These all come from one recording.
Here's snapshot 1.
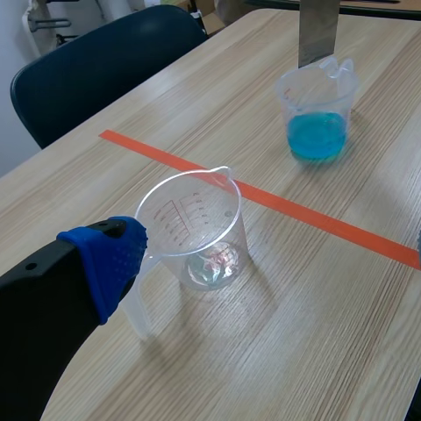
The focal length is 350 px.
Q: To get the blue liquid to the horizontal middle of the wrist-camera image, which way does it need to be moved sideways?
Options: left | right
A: left
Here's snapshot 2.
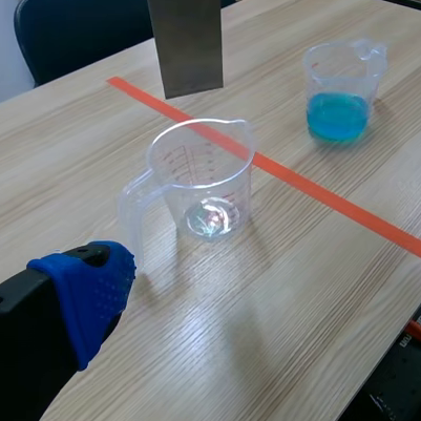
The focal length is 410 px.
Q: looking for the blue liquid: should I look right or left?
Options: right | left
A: right
